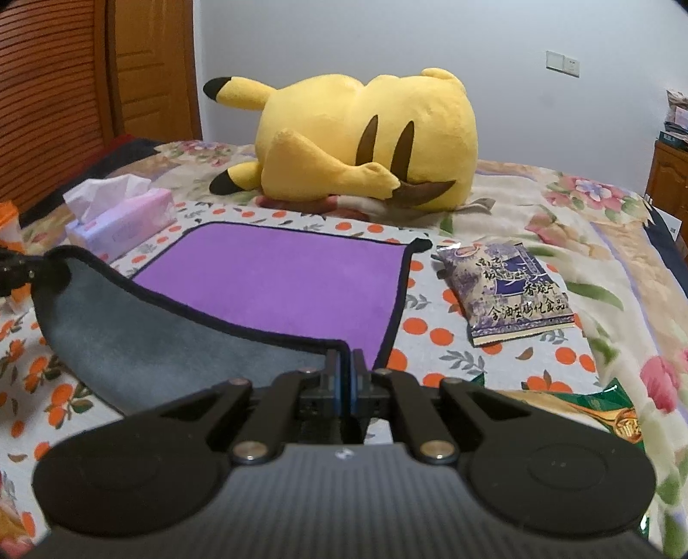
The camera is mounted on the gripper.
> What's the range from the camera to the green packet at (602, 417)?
~13 cm.
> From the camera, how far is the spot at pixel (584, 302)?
~29 cm.
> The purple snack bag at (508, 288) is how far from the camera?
~25 cm.
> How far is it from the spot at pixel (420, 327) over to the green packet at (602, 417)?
~16 cm.
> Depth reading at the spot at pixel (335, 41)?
~121 cm.
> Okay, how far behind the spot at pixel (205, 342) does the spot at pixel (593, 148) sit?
~90 cm.
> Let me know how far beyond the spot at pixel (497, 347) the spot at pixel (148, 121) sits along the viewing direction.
~105 cm.
